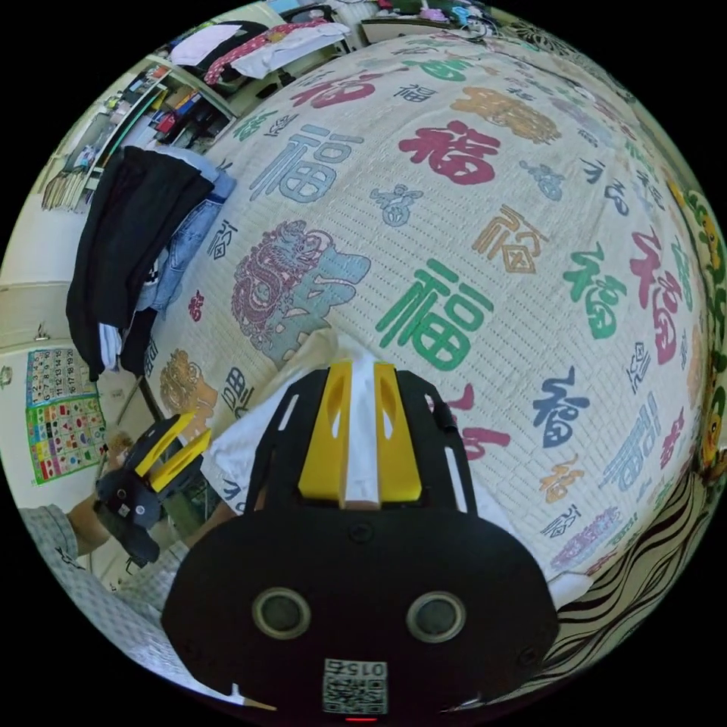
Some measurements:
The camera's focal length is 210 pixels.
1. The spot at [548, 434] is how far from the camera in cm? Answer in JSON.
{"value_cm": 15.0}
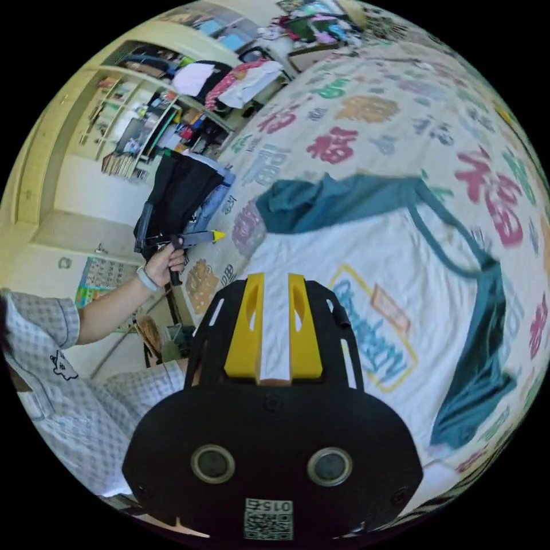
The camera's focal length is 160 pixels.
2. The spot at [274, 281] is how far from the camera in cm? Answer in JSON.
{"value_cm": 29.8}
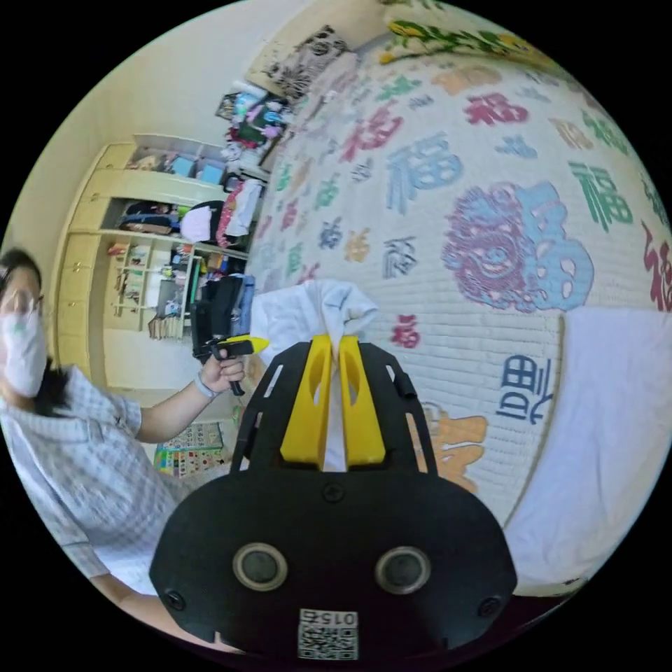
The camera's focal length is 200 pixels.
3. The spot at [302, 482] is how far from the camera in cm? Answer in JSON.
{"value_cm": 4.6}
